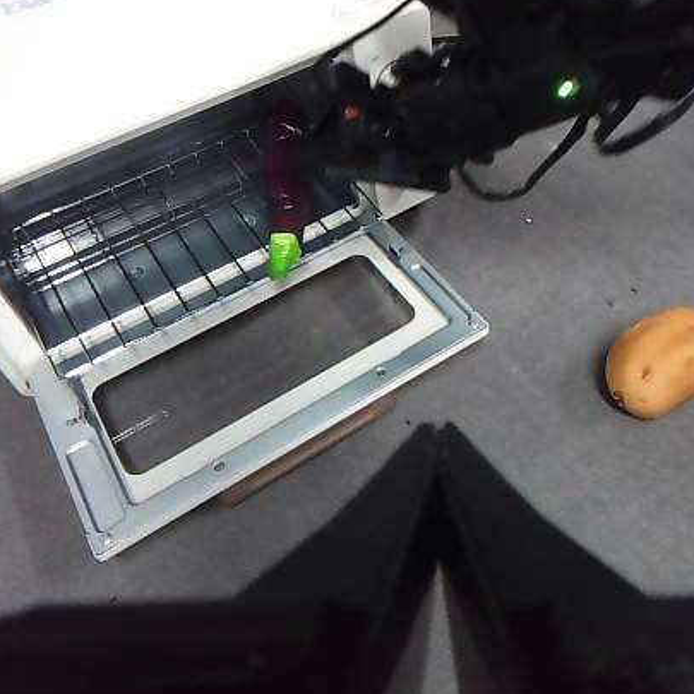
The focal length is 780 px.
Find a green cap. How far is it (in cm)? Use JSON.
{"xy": [283, 249], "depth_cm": 53.7}
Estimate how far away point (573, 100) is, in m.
0.403
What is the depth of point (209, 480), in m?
0.484
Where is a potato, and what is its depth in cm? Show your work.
Location: (669, 355)
Opposite edges: (643, 319), (691, 396)
Span in the image = √((691 - 643)² + (396 - 319)²) = 91 px
Actual span ≈ 6.0 cm
Depth = focal length × actual span / span in the image = 780 × 6.0 / 91 = 51.4 cm
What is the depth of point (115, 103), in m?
0.479
